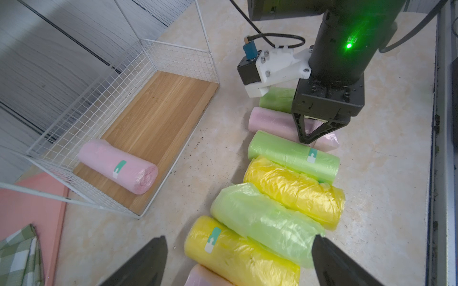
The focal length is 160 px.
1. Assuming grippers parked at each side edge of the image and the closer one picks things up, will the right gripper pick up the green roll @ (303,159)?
Yes
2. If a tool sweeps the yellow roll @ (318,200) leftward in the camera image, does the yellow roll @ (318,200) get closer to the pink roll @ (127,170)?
Yes
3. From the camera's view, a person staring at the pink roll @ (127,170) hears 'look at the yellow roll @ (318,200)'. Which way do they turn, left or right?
Right
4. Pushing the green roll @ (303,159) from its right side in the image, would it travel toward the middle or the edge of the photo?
The middle
